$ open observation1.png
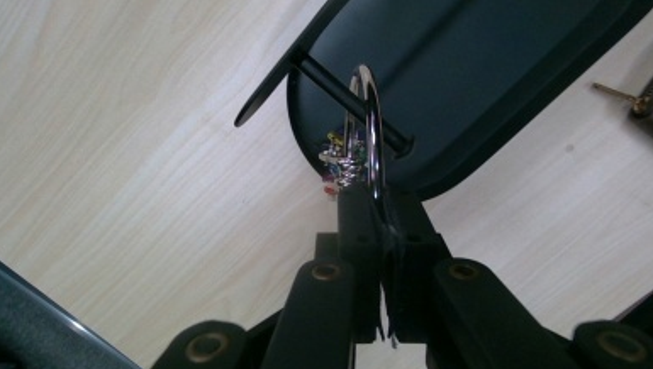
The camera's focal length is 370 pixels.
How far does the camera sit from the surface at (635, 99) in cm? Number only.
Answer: 26.6
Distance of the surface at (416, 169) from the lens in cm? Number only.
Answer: 28.9
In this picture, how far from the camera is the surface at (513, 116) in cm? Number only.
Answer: 27.5
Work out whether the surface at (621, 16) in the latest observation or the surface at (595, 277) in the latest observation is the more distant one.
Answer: surface at (595, 277) in the latest observation
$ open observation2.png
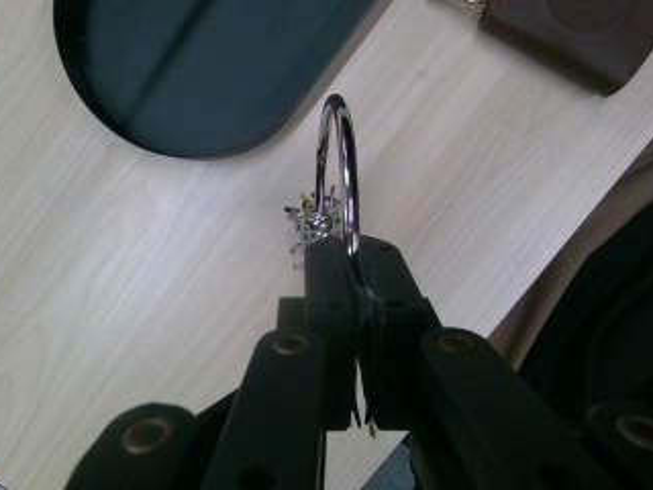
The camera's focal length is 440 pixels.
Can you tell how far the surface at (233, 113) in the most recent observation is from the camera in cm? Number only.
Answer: 28.6
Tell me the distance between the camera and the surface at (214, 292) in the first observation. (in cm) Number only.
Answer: 32.1
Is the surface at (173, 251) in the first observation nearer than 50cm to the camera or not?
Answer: yep
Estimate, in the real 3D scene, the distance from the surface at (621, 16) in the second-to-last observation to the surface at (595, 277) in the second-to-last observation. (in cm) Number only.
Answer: 20.7
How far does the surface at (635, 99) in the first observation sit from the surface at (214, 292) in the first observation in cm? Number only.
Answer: 36.8
